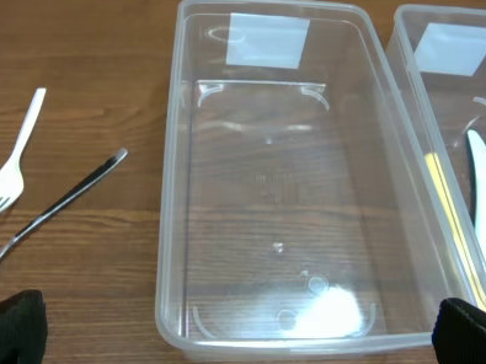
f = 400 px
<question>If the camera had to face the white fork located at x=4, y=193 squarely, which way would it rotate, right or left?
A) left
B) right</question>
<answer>A</answer>
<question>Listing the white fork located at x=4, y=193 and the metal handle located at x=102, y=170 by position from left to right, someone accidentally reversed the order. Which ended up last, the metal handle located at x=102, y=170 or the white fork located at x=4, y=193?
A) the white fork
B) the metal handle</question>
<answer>A</answer>
